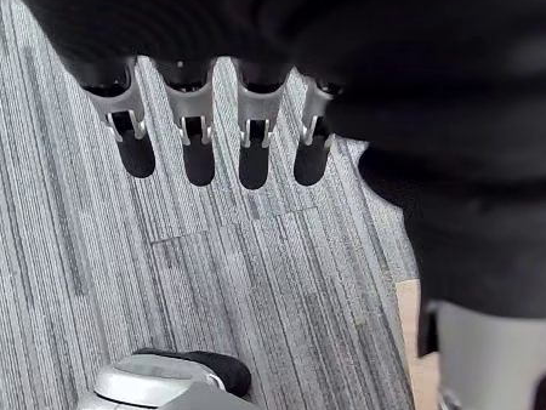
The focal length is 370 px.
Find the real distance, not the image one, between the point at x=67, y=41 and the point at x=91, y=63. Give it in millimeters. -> 11 mm
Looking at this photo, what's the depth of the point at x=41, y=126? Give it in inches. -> 23 in
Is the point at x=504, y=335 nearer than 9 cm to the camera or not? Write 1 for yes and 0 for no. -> 1
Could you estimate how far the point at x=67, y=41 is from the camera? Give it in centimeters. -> 8 cm
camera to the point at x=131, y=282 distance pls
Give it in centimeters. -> 55 cm
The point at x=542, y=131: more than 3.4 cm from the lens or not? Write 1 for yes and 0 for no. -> 1
